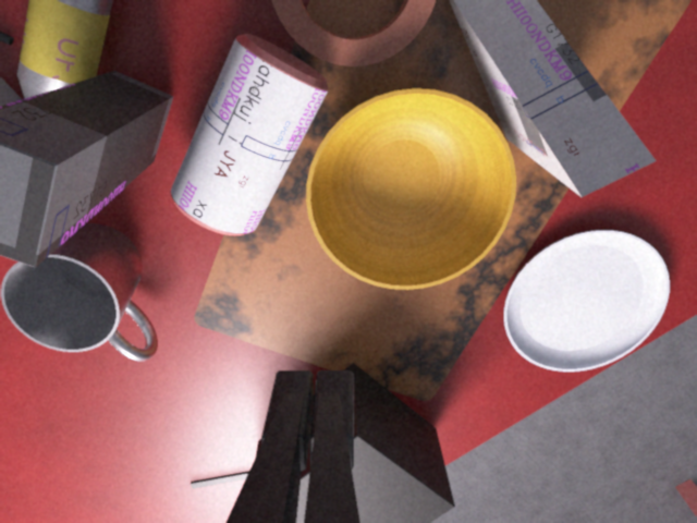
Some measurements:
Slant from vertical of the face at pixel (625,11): 90 deg
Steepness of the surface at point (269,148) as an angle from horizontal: 28 deg
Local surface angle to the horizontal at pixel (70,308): 85 deg
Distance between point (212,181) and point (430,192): 17 cm
